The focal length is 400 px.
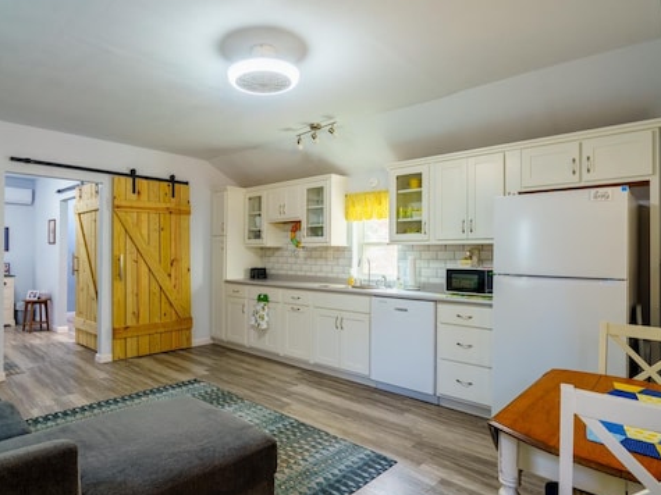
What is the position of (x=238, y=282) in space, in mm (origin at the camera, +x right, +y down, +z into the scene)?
(-1248, 478, 5238)

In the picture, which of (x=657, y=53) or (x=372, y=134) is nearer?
(x=657, y=53)

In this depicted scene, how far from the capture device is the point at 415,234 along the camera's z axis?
4.04 metres

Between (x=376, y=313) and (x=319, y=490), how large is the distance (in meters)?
1.95

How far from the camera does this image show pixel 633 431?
1.42 meters

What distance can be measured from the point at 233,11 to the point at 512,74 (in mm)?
2064

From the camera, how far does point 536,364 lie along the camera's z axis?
9.78 feet

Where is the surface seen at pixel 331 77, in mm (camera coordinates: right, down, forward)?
(-5, -1265, 3006)

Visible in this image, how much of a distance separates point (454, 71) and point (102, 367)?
14.9 ft

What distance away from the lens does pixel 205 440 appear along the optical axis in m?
1.74

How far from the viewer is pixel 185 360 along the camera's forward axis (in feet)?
15.3

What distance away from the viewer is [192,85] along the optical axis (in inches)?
120

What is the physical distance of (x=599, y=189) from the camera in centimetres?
281

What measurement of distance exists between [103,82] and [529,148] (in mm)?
3415

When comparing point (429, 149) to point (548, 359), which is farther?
point (429, 149)

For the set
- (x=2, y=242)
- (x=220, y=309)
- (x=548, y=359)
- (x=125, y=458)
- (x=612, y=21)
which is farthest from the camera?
(x=220, y=309)

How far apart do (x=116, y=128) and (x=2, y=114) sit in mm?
1011

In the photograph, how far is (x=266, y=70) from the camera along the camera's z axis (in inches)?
96.2

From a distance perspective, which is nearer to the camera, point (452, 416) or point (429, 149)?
point (452, 416)

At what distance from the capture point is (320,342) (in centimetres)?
440

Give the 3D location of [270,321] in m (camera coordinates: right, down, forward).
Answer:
(-0.76, 0.92, 4.86)

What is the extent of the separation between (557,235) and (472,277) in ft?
3.06

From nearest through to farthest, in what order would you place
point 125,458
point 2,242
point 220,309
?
point 125,458
point 2,242
point 220,309
